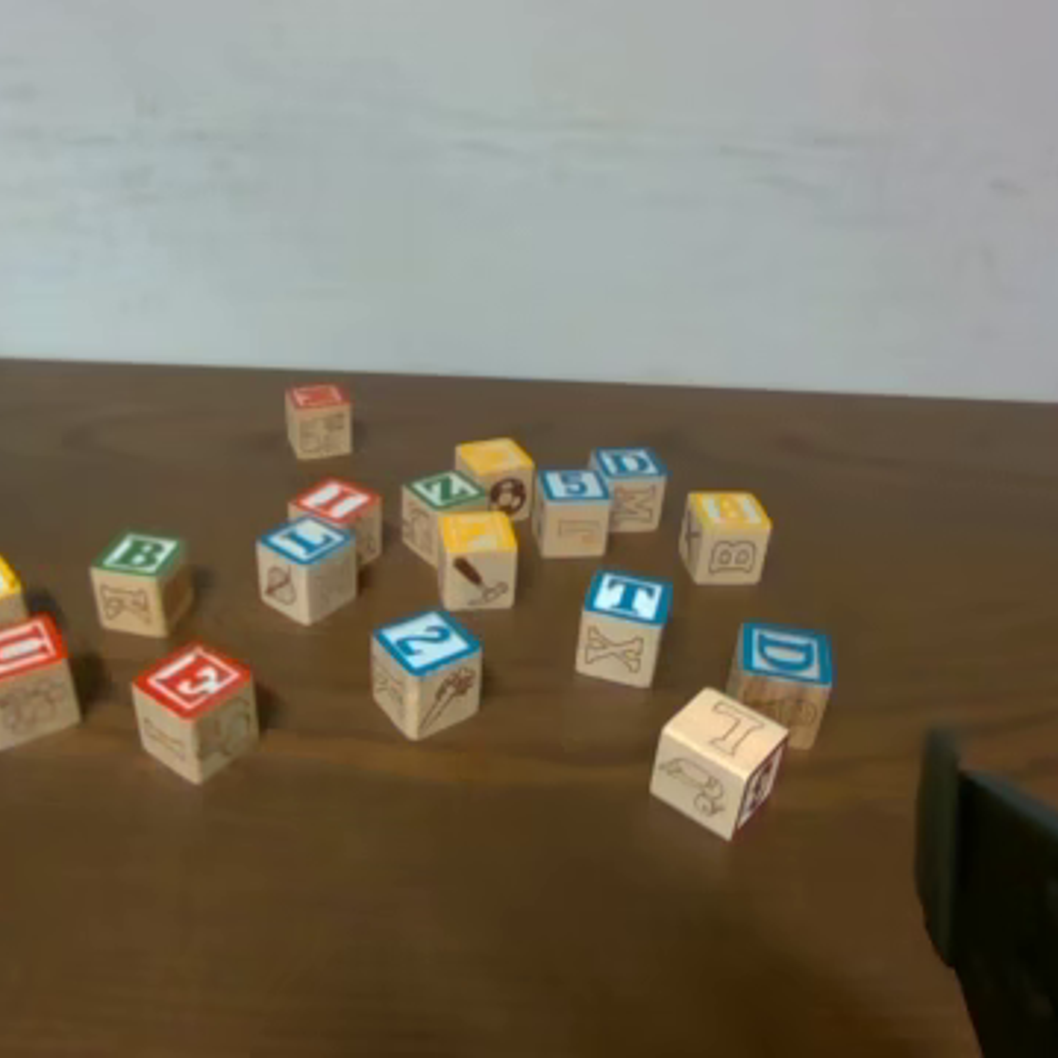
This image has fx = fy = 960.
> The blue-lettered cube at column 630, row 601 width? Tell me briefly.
About 1.1 in.
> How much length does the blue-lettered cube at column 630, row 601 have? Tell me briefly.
Probably 1.6 in.
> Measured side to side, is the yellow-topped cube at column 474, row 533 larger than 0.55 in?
yep
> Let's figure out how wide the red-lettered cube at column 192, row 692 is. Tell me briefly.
My estimate is 1.8 in.
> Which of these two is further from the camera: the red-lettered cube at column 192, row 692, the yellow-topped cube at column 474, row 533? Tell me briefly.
The yellow-topped cube, it's more distant.
